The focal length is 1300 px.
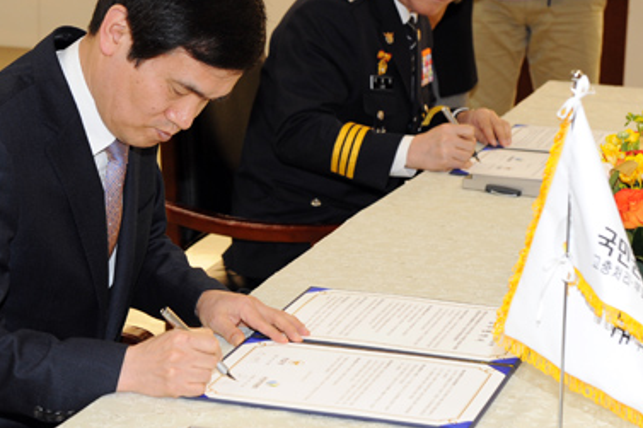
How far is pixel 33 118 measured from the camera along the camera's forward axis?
5.52ft

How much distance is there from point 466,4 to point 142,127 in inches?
88.2

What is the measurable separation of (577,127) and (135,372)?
0.61 m

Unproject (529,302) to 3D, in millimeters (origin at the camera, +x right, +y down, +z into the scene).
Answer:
(221, 94, 1374)

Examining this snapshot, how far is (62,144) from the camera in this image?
1.70 m

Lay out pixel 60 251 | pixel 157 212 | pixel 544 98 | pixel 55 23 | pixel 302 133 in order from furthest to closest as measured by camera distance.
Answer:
pixel 55 23 > pixel 544 98 > pixel 302 133 > pixel 157 212 > pixel 60 251

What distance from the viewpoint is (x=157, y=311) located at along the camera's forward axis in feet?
6.70

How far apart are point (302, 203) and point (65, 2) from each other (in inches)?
193

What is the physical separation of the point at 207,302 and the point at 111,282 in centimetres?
16

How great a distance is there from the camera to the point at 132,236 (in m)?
1.87

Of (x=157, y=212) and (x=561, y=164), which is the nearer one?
(x=561, y=164)

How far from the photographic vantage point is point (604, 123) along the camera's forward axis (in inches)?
117

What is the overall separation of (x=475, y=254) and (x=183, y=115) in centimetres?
64

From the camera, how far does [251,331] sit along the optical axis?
69.6 inches

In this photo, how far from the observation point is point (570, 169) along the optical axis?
131 cm

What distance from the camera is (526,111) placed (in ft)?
10.4

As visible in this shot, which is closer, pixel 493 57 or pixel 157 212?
pixel 157 212

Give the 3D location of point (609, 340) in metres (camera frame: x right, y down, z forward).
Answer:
(0.30, 0.13, 1.34)

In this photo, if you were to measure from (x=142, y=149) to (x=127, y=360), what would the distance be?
48 centimetres

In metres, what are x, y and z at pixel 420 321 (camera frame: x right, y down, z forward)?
(0.14, 0.15, 1.79)

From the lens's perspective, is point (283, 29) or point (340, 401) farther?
point (283, 29)

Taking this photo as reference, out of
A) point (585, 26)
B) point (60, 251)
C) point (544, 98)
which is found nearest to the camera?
point (60, 251)

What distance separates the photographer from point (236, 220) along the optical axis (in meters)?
2.70
